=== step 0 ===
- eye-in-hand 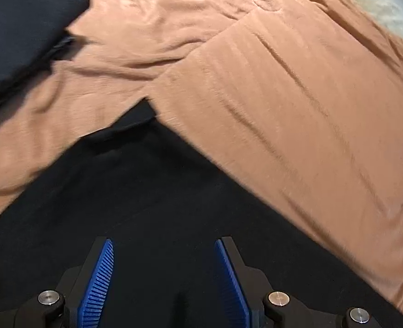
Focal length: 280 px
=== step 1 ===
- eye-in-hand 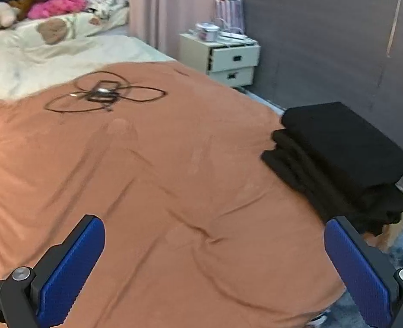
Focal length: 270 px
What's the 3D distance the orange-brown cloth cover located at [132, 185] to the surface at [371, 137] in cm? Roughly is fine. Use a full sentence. As the crow flies, the orange-brown cloth cover located at [132, 185] to the surface at [371, 137] is 54 cm.
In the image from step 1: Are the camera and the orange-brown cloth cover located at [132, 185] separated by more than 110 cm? no
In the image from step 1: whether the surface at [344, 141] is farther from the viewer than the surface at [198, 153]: no
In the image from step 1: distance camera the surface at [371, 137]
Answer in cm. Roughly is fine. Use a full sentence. The photo places the surface at [371, 137] at a depth of 51 cm.
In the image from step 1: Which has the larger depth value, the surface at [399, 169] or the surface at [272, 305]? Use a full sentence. Looking at the surface at [399, 169] and the surface at [272, 305], the one further back is the surface at [399, 169].
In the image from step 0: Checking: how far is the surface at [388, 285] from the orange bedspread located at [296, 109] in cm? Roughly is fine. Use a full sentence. The Euclidean distance from the surface at [388, 285] to the orange bedspread located at [296, 109] measures 24 cm.
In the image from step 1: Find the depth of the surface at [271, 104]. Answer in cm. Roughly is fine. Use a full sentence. Relative to the camera, the surface at [271, 104] sits at a depth of 174 cm.
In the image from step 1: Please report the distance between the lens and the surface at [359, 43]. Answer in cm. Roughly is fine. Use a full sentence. The surface at [359, 43] is at a depth of 107 cm.
